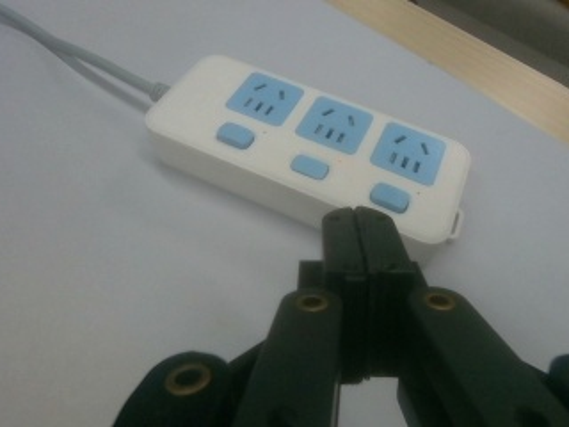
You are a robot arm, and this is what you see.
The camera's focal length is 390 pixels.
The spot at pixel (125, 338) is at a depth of 17.6 centimeters.
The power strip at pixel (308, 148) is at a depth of 19.9 centimeters.
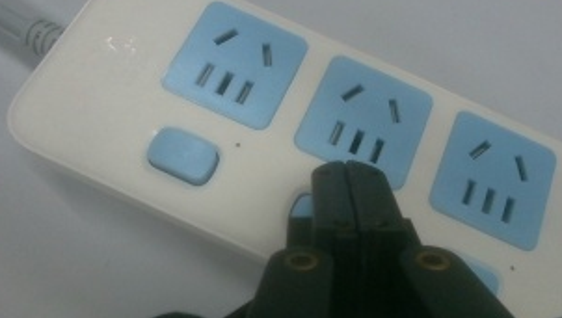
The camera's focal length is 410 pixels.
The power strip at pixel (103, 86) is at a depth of 11.9 centimeters.
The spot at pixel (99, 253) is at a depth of 13.2 centimeters.
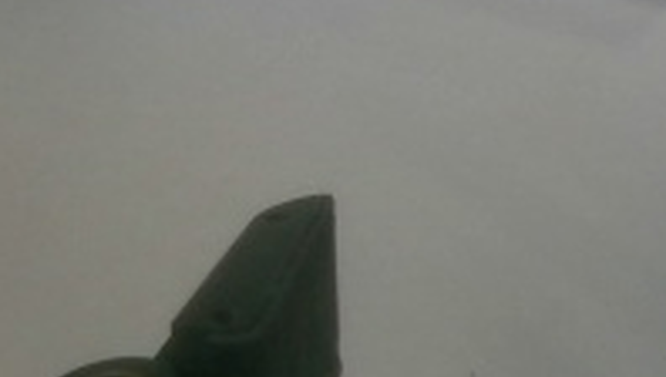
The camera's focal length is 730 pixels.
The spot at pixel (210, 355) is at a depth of 7.1 centimeters.
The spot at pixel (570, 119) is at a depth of 22.7 centimeters.
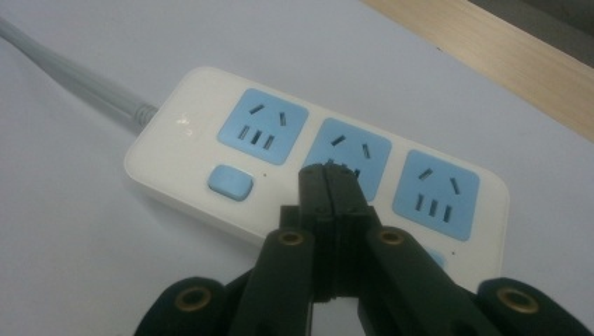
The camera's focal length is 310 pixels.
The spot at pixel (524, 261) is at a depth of 15.4 centimeters.
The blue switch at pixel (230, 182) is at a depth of 13.1 centimeters.
